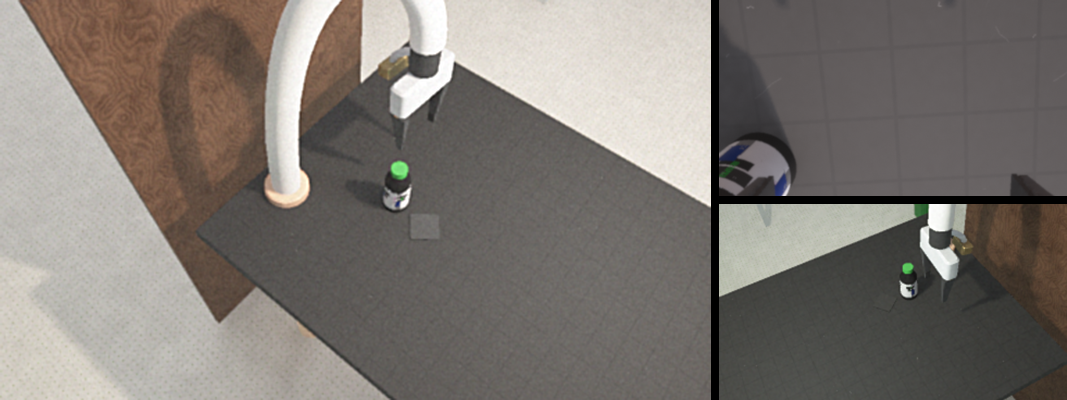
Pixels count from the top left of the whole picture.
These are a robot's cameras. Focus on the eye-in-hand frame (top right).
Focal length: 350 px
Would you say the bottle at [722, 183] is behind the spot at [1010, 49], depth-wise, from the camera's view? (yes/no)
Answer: no
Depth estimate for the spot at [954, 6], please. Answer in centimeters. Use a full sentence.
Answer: The spot at [954, 6] sits 21.6 cm from the camera.
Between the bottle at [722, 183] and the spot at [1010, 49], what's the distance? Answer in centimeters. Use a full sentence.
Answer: In the real scene, the bottle at [722, 183] and the spot at [1010, 49] are separated by 18.4 cm, point to point.
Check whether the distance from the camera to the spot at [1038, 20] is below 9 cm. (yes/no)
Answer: no
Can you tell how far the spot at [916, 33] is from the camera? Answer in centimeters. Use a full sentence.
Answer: The spot at [916, 33] appears at a camera distance of 22.0 cm.
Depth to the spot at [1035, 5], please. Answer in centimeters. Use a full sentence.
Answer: From where the picture was taken, the spot at [1035, 5] is about 21.6 cm away.
